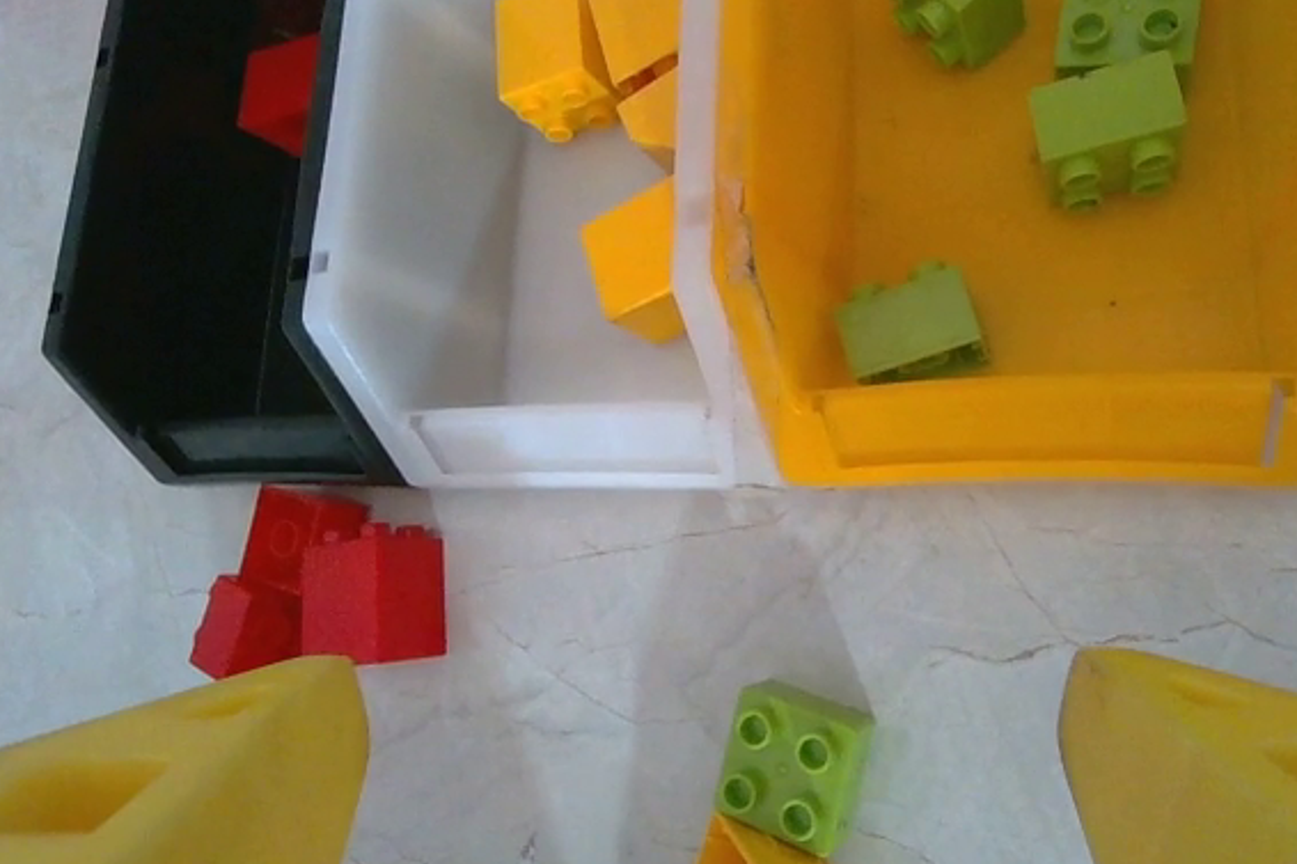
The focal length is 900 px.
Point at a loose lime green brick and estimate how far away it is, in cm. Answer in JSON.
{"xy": [796, 766], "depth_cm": 22.0}
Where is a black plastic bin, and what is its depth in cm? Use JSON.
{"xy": [111, 266], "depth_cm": 30.7}
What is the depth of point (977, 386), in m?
0.20
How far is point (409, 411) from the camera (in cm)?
26.0
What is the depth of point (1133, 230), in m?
0.23
